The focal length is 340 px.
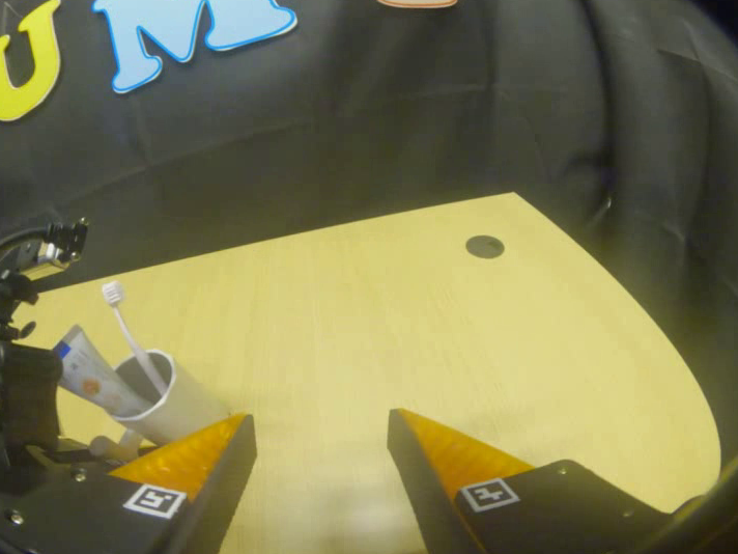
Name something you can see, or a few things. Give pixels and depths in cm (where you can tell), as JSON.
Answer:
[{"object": "stalk", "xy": [55, 248]}, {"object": "tabletop", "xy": [444, 331], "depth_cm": 34.8}, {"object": "toothbrush", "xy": [124, 326]}, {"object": "white cup", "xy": [174, 400], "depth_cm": 19.7}, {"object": "toothpaste tube", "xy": [91, 378]}, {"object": "pale wood-grain worktop", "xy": [381, 331], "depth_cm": 35.9}]

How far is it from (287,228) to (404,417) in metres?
0.51

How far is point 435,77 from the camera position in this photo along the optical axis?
0.44 metres

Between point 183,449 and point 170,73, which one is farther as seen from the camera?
point 170,73

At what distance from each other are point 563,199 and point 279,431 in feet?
2.29

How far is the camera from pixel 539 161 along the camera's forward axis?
21.80 inches

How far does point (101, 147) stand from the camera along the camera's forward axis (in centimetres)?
42.3

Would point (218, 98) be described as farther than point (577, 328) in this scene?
Yes

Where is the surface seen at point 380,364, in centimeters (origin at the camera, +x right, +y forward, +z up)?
(1.4, 32.3, -9.9)

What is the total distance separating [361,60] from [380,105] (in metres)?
0.09

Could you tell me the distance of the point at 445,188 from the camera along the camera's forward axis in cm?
57.7

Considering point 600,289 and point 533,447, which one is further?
point 600,289

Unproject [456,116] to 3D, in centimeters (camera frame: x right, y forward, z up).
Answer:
(15.8, 48.9, 30.1)

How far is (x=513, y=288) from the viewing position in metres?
0.38

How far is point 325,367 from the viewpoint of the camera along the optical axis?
1.068 ft

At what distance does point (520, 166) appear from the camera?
56.0 cm

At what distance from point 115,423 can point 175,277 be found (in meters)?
0.30

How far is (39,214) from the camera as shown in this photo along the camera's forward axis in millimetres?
454
